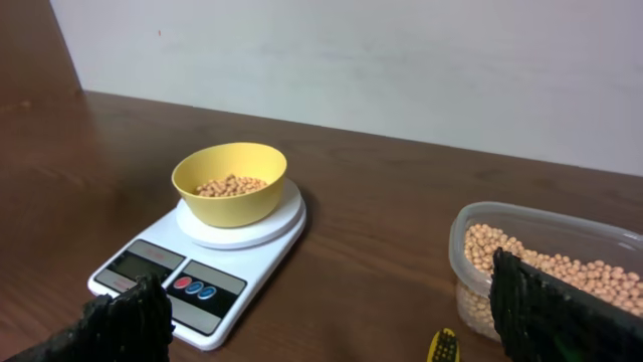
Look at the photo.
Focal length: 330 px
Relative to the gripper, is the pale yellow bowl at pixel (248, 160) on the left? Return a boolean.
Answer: True
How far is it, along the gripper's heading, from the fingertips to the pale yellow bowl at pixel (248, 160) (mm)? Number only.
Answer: 299
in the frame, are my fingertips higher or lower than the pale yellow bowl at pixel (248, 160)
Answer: Lower
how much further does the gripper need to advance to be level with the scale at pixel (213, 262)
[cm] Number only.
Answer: 18.0
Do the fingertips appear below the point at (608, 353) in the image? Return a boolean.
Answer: False
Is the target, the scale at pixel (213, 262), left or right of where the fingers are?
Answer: left
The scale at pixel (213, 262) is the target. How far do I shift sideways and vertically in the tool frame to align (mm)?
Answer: 102 left / 133 down
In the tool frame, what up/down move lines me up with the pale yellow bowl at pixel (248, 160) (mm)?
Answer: 73 down
